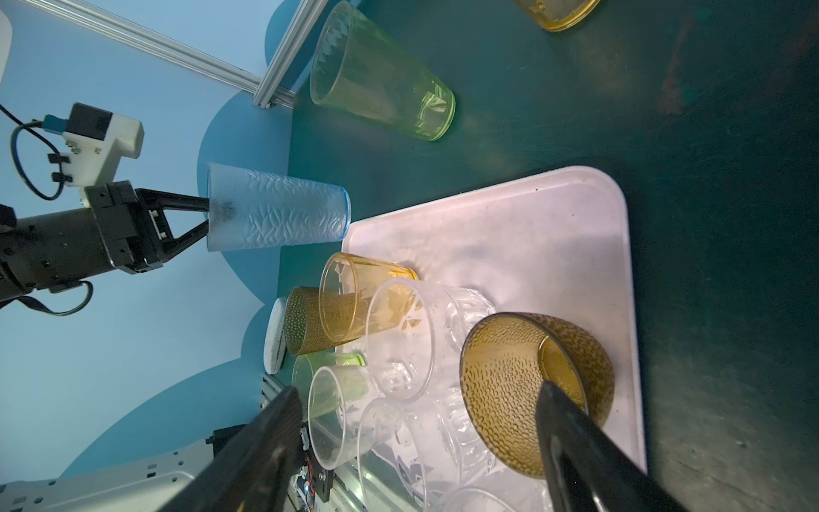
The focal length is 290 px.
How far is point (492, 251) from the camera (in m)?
0.264
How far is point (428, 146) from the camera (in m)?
0.354
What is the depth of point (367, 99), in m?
0.262
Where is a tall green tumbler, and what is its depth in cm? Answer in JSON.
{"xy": [368, 79], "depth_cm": 25.0}
